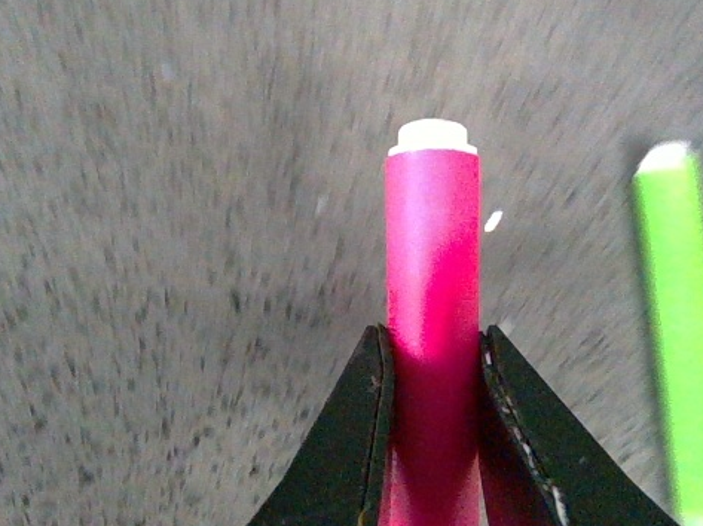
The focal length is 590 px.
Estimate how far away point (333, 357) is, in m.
0.164
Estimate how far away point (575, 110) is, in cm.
20.6
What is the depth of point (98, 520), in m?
0.142
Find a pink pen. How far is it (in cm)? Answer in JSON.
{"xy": [433, 183], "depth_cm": 9.0}
